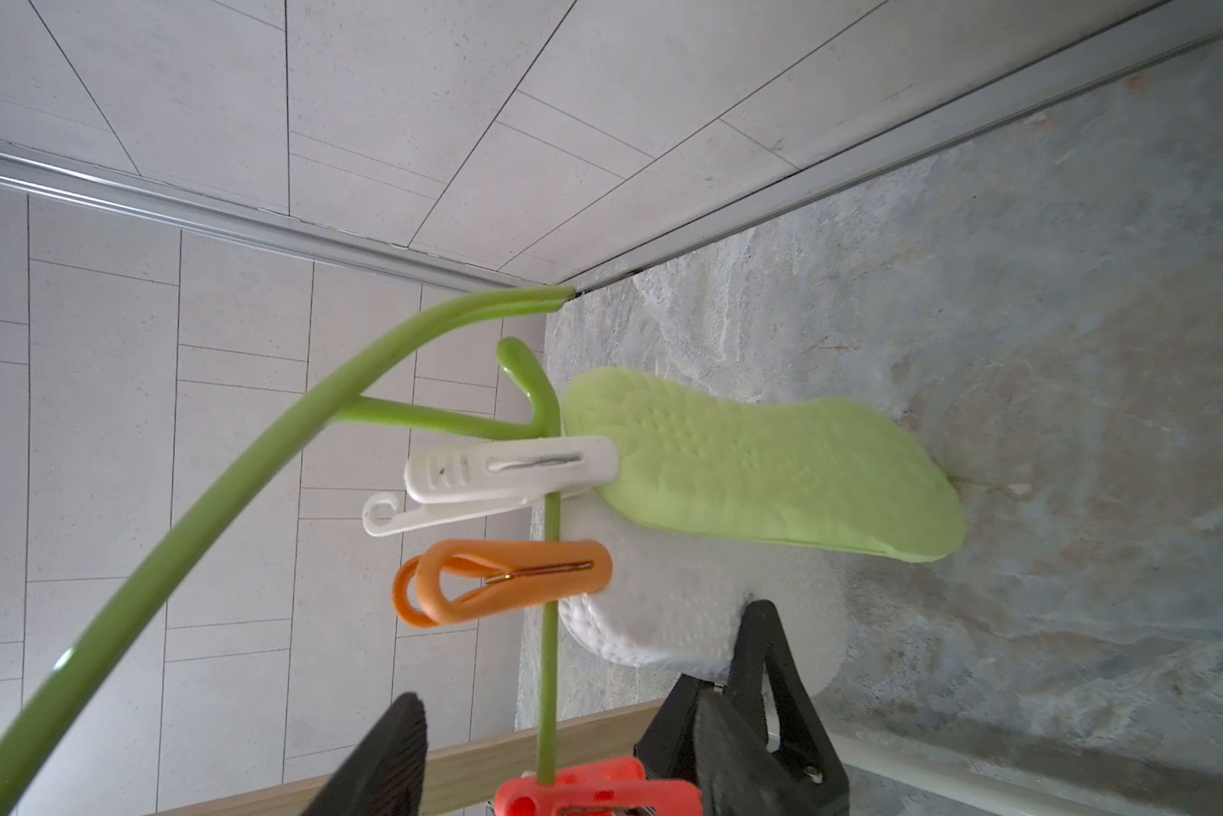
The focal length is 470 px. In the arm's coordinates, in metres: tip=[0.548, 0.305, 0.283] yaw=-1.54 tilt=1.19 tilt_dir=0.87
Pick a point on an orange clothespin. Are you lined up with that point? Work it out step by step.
Orange clothespin: pixel (566, 566)
Spot straight below the gripper: (1050, 624)
Error right in the picture ≈ -0.035 m
Error up in the picture ≈ 0.025 m
Picture right, in the arm's axes = (cos(yaw), sin(yaw)) = (cos(-1.54), sin(-1.54)) = (0.031, -1.000)
Picture up, in the arm's axes = (-sin(yaw), cos(yaw)) = (1.000, 0.031)
Move = error right × picture right + error up × picture up = -0.035 × (0.031, -1.000) + 0.025 × (1.000, 0.031) = (0.024, 0.036) m
Target = tip + move = (0.548, 0.305) + (0.024, 0.036) = (0.572, 0.341) m
Distance to move = √(0.024² + 0.036²) = 0.043 m
Lined up (within 0.02 m)? 0.043 ≥ 0.02, so no
